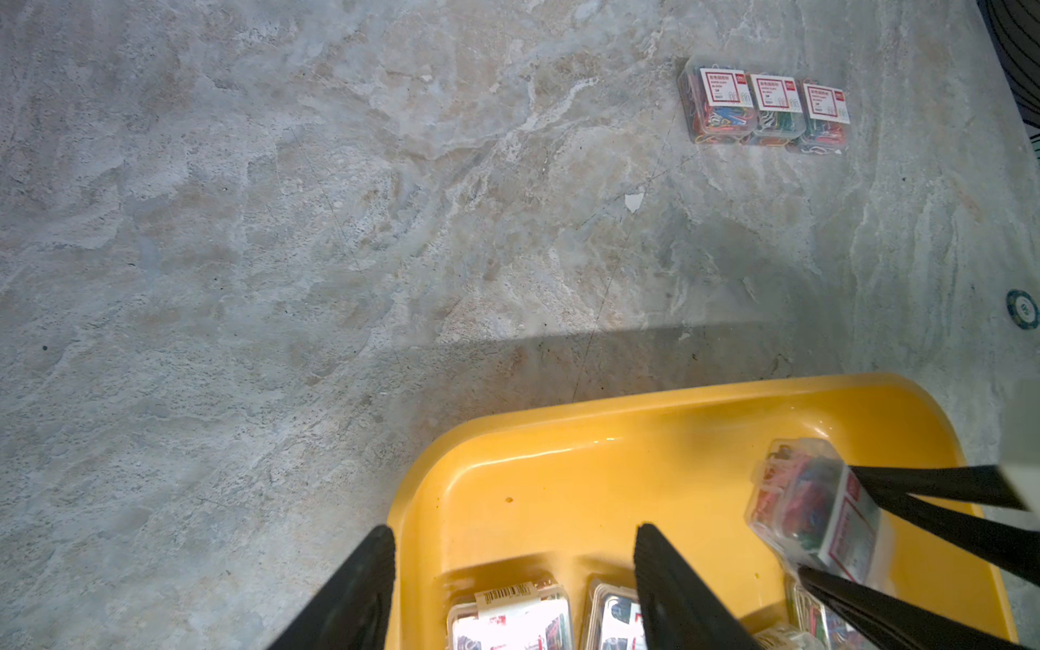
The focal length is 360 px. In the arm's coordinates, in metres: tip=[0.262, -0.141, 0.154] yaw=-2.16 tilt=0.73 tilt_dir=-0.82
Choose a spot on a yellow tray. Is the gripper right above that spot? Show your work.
Yellow tray: at (532, 488)
Going straight down, the gripper lands at: (469, 473)
Error right in the image ≈ 0.041 m
Error up in the image ≈ -0.010 m
Image right, in the arm's axes = (cos(yaw), sin(yaw)) = (cos(-2.16), sin(-2.16)) = (-0.556, -0.831)
Image up, in the arm's axes = (-sin(yaw), cos(yaw)) = (0.831, -0.556)
Move = error right × image right + error up × image up = 0.041 × (-0.556, -0.831) + (-0.010) × (0.831, -0.556) = (-0.031, -0.029) m
Goal = tip + move = (0.262, -0.141) + (-0.031, -0.029) = (0.231, -0.170) m
Length of the move = √((-0.031)² + (-0.029)²) = 0.042 m
Lined up (within 0.02 m)? 0.042 ≥ 0.02, so no
